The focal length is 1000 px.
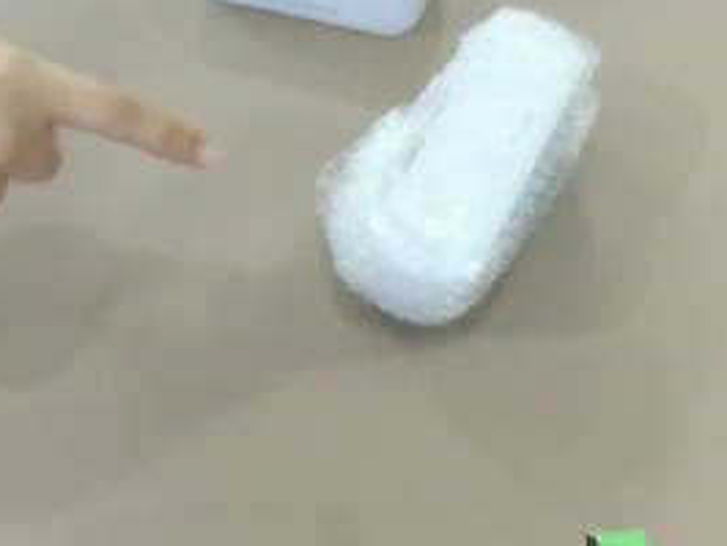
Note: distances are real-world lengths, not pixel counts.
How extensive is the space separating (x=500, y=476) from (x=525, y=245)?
0.118 meters

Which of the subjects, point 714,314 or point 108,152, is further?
point 108,152

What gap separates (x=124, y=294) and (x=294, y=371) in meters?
0.101

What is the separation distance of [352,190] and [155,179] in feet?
0.508

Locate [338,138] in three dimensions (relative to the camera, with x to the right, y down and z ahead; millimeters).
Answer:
(-13, -72, 533)

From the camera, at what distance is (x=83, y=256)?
0.517 meters

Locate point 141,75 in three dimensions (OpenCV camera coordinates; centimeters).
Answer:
(-12.9, -11.6, 56.5)

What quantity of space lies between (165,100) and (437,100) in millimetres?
186

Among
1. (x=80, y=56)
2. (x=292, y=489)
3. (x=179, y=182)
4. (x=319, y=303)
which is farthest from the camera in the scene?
(x=80, y=56)

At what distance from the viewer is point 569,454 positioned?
44.9 cm

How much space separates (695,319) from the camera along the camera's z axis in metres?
0.470

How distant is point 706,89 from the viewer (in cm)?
52.5

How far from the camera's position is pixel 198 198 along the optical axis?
0.525 metres

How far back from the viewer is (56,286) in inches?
20.12

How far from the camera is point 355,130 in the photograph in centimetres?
53.4

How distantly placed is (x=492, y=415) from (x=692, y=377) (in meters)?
0.099

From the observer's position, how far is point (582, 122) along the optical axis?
0.499 metres

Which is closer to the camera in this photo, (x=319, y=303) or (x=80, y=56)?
(x=319, y=303)

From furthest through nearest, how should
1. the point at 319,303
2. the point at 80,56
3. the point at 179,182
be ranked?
the point at 80,56
the point at 179,182
the point at 319,303

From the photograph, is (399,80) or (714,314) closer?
(714,314)

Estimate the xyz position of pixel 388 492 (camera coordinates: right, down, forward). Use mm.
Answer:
(12, 100, 449)

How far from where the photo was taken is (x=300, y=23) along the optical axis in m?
0.570

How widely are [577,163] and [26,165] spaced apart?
28.4cm
